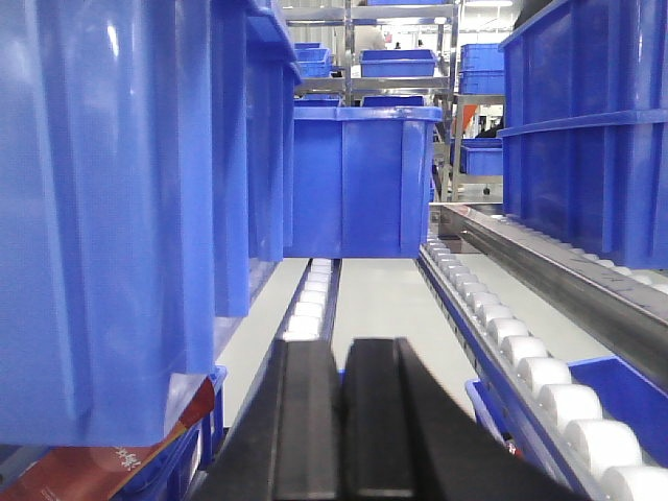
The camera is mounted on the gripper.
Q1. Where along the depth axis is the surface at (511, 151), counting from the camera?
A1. Its depth is about 86.3 centimeters.

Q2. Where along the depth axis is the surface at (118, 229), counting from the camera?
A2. Its depth is about 17.9 centimeters.

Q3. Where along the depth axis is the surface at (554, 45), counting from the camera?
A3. Its depth is about 73.4 centimeters.

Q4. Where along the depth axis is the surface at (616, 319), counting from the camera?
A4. Its depth is about 42.1 centimeters.

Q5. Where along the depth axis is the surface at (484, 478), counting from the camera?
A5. Its depth is about 6.6 centimeters.

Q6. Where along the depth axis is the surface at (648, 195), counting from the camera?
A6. Its depth is about 56.8 centimeters.

